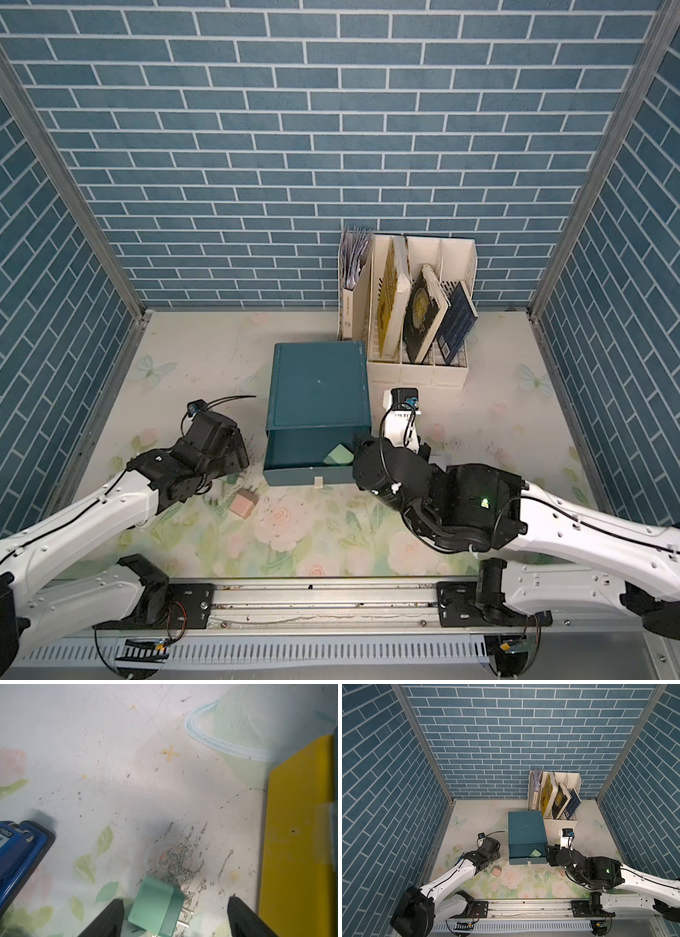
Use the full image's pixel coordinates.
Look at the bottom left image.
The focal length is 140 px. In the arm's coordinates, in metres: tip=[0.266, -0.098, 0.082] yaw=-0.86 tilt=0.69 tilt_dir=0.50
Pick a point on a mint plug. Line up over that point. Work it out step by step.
Mint plug: pixel (154, 904)
Spot straight below the gripper: (165, 878)
Error right in the picture ~ -0.012 m
Error up in the picture ~ -0.019 m
Picture right, in the arm's axes = (cos(yaw), sin(yaw)) = (cos(-0.86), sin(-0.86)) = (0.652, -0.758)
Picture up, in the arm's axes = (-sin(yaw), cos(yaw)) = (0.758, 0.652)
Move = error right * picture right + error up * picture up = -0.012 * (0.652, -0.758) + (-0.019) * (0.758, 0.652) = (-0.022, -0.003) m
Target = tip + move = (0.266, -0.098) + (-0.022, -0.003) = (0.244, -0.101) m
Length of the move = sqrt((-0.022)**2 + (-0.003)**2) = 0.022 m
Already lined up (within 0.02 m)? 0.022 >= 0.02, so no
